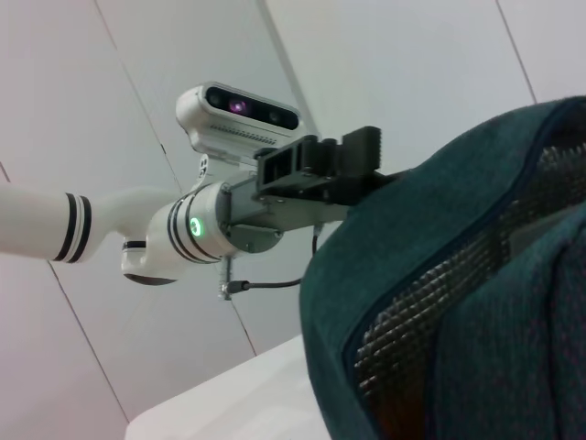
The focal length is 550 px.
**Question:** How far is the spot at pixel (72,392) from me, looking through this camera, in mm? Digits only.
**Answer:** 1525

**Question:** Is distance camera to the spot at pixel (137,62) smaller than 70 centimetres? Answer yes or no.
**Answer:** no

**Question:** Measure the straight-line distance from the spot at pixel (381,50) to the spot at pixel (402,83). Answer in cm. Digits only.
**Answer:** 7.1

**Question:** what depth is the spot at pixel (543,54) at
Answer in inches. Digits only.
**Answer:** 24.0

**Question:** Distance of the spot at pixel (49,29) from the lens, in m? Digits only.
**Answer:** 1.424

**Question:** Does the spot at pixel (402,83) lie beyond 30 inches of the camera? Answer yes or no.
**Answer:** yes

